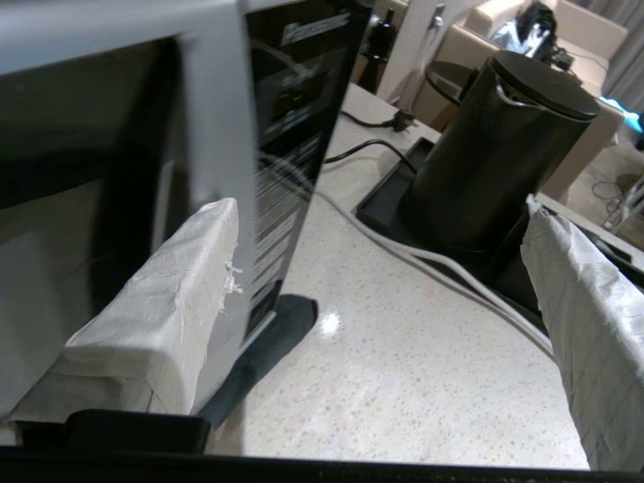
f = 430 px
For my lab report, what is the width of the black cylindrical kettle in millimetres?
=> Somewhere near 115 mm.
